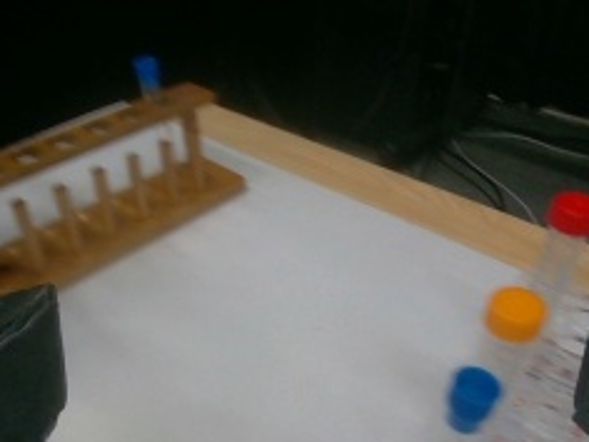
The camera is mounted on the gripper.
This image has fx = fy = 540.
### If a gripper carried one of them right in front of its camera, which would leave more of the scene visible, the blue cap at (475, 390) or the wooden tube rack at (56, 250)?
the blue cap

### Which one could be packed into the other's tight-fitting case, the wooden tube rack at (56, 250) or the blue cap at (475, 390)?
the blue cap

